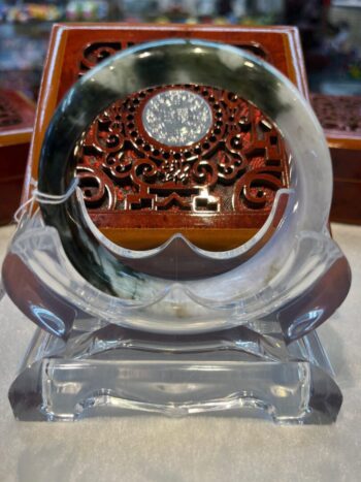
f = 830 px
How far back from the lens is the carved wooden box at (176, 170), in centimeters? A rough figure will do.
27
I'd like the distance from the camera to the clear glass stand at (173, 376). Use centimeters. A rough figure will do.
22
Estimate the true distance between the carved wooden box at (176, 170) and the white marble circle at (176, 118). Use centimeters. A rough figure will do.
2
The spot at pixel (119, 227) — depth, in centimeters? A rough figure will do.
26
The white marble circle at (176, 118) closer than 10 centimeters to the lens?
nope
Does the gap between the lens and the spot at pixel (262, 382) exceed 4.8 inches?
yep
